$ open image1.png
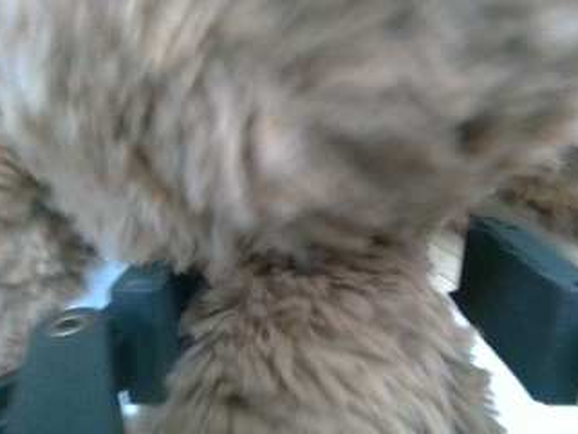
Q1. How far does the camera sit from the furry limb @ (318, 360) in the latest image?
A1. 7.0 centimeters

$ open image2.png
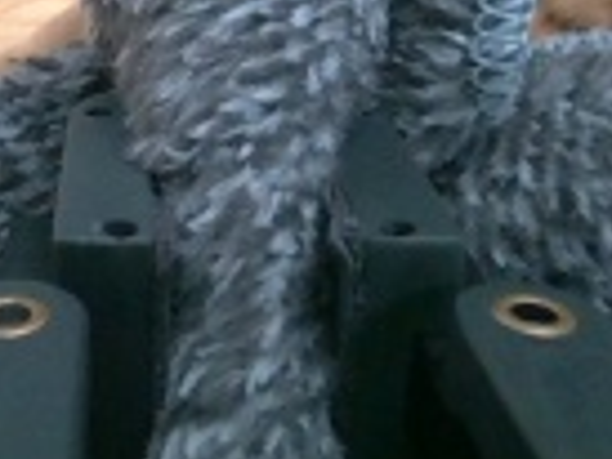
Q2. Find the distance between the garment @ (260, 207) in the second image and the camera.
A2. 9.1 centimeters

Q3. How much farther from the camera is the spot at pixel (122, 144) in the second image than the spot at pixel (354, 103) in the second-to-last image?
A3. 3.2 centimeters

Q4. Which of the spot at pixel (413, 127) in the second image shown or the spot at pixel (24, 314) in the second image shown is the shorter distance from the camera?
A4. the spot at pixel (24, 314) in the second image shown

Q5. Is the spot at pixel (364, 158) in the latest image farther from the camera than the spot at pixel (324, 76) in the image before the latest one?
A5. yes

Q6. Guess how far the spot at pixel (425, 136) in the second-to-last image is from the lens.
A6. 6.7 centimeters

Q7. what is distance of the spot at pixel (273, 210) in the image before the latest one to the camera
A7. 7.2 centimeters

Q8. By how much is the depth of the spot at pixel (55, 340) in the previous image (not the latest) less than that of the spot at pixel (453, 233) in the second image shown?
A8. 2.3 centimeters

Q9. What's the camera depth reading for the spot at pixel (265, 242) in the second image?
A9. 8.9 centimeters

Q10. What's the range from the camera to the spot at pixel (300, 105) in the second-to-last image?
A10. 6.7 centimeters

